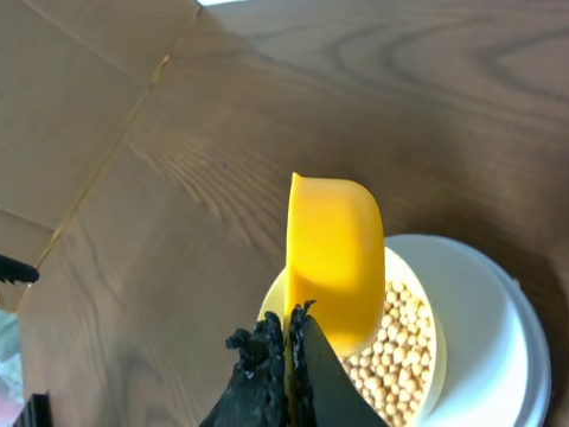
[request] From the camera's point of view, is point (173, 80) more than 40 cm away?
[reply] yes
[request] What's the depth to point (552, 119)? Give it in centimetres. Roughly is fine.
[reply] 27
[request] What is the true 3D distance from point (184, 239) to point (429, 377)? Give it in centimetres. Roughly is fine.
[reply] 38
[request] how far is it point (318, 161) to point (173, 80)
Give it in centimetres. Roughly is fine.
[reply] 51
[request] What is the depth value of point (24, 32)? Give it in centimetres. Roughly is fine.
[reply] 70
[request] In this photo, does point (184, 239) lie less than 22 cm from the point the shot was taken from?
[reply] no
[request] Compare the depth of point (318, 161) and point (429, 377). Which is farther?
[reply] point (318, 161)
